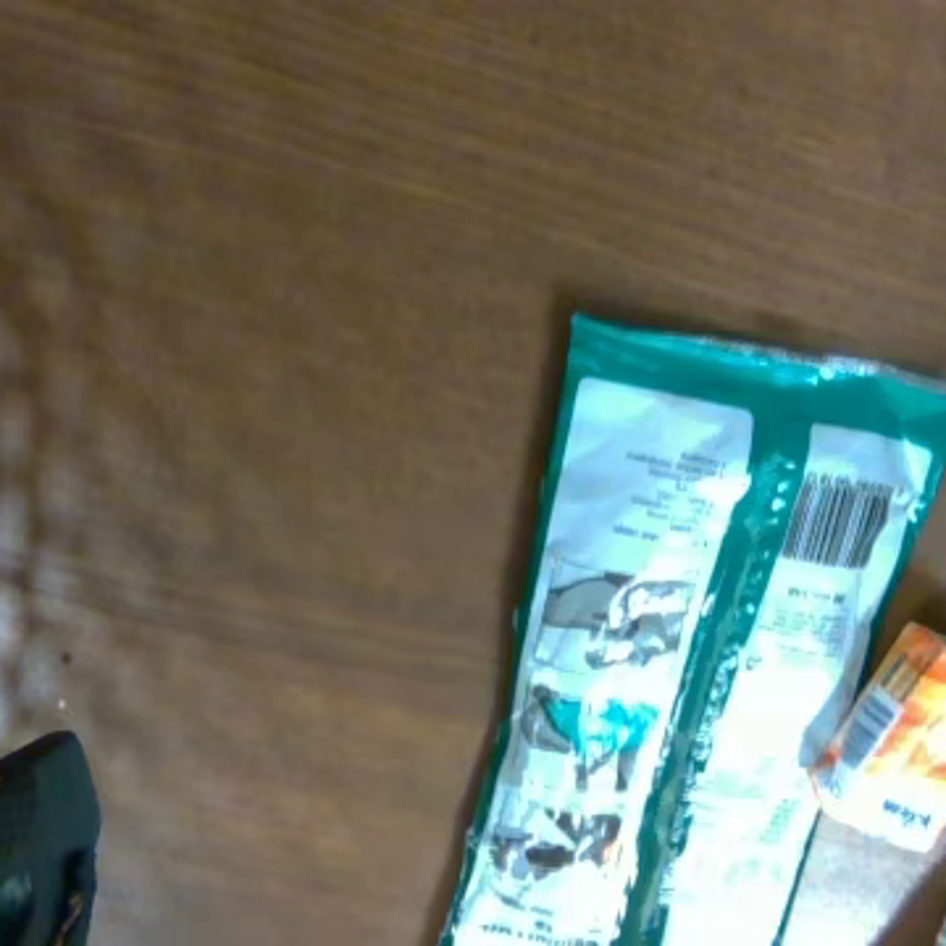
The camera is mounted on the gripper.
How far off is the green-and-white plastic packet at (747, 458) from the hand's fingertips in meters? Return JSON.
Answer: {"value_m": 0.203}
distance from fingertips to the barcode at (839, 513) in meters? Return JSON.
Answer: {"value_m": 0.222}
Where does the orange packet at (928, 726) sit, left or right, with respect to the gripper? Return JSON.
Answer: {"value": "right"}
